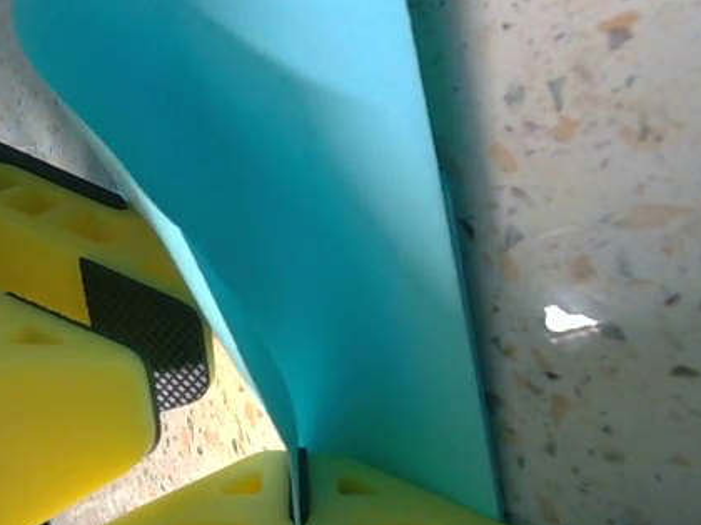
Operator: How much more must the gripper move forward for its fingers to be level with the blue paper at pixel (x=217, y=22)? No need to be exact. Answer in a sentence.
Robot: Measured along the approach axis, the fingertips are short of the blue paper at pixel (x=217, y=22) by 3 centimeters.
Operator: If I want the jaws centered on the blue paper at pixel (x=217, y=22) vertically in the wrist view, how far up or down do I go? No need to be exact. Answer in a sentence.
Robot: In the eye-in-hand camera, the up/down gap between the gripper's aim and the blue paper at pixel (x=217, y=22) is 6 centimeters up.
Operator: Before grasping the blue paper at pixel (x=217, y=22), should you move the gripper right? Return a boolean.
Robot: False
